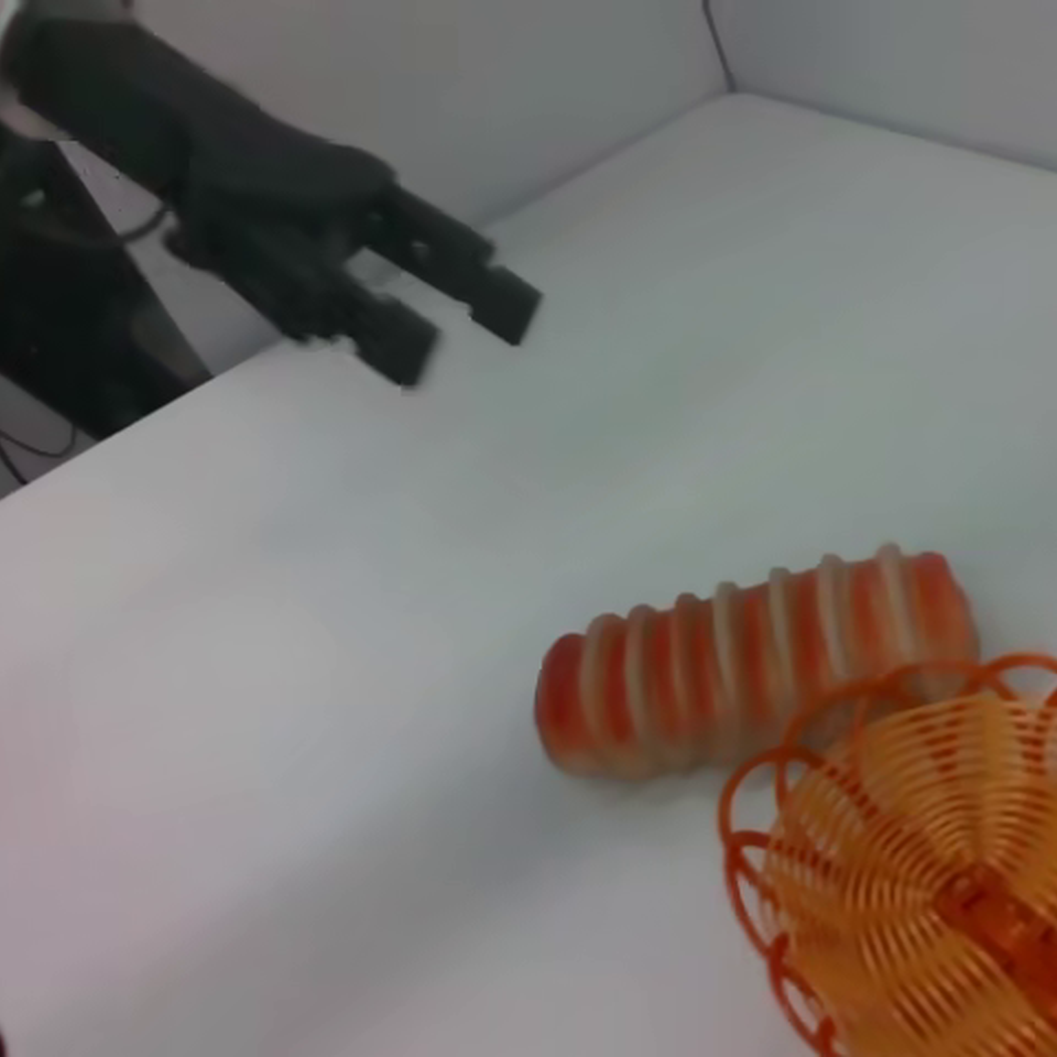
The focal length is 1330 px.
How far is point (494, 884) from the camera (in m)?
0.426
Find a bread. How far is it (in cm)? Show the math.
Location: (749, 657)
Opposite edges: (538, 725), (970, 610)
Size in the image = sqrt((970 - 538)**2 + (725 - 610)**2) = 447 px
Actual size ~ 14.2 cm
Depth = focal length * actual size / size in the image = 1330 * 14.2 / 447 = 42.3 cm
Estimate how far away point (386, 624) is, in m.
0.565
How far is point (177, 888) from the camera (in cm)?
47.9
